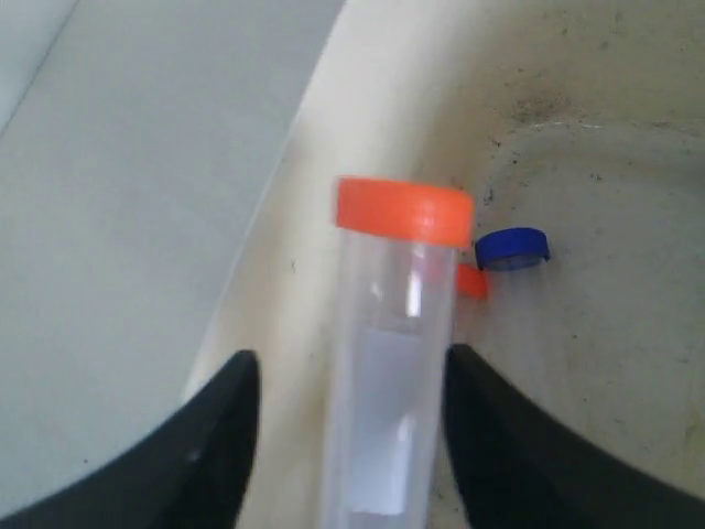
Depth of point <387, 71> from the viewer (cm)?

22.6

How far away does point <660, 471> sit from the point where this was shot (cm)?

23.3

Point <294, 411> — depth (cm)?

24.3

